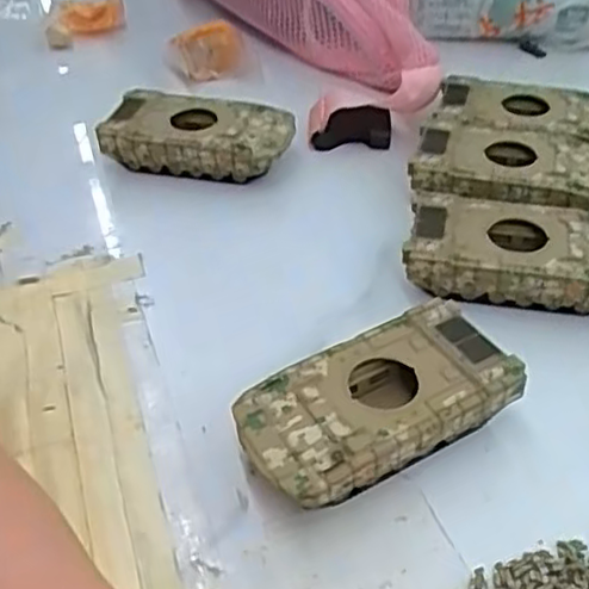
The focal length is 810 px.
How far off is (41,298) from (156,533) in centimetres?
13.7

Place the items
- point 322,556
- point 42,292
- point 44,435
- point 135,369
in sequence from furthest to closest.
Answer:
point 42,292, point 135,369, point 44,435, point 322,556

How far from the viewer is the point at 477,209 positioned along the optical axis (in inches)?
14.06

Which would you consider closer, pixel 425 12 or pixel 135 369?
pixel 135 369

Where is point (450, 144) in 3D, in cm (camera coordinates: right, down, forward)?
(7.7, -7.4, 39.8)

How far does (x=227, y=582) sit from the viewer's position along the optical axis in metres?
0.256

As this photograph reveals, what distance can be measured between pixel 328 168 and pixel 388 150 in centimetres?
3.5

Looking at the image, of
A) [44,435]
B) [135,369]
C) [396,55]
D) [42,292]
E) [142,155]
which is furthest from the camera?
[396,55]

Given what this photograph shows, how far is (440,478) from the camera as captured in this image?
28.1 cm

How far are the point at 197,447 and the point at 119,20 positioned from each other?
0.383 meters

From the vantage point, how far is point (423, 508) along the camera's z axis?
272mm

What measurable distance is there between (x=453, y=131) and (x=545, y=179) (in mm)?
57

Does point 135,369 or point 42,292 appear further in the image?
point 42,292

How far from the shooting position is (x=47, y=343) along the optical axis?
337 millimetres

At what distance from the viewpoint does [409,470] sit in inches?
11.17

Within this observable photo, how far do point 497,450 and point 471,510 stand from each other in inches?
1.07

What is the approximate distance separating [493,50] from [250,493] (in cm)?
37.6

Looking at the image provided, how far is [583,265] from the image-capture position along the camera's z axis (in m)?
0.327

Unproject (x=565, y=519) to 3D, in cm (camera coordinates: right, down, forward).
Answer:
(9.0, 7.4, 26.4)

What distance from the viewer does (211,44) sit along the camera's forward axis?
1.657 feet

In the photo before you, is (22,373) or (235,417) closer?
(235,417)

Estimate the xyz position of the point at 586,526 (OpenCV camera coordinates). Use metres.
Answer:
(0.096, 0.076, 0.263)

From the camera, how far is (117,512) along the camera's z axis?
27.4 cm
